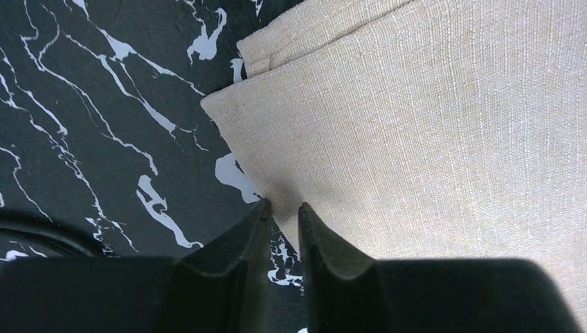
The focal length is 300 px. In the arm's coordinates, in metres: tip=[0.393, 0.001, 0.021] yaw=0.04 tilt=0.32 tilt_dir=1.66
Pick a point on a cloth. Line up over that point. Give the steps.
Cloth: at (402, 118)
Where the gripper would land: (283, 199)
Error right in the image ≈ 0.051 m
Error up in the image ≈ 0.045 m
Image right, in the arm's axes = (cos(yaw), sin(yaw)) = (cos(0.04), sin(0.04)) = (0.999, 0.040)
Image up, in the arm's axes = (-sin(yaw), cos(yaw)) = (-0.040, 0.999)
Move = error right × image right + error up × image up = 0.051 × (0.999, 0.040) + 0.045 × (-0.040, 0.999) = (0.049, 0.047) m
New position = tip + move = (0.393, 0.001) + (0.049, 0.047) = (0.442, 0.048) m
Distance to move = √(0.049² + 0.047²) = 0.068 m
Lined up before the move (within 0.02 m)? 0.068 ≥ 0.02, so no
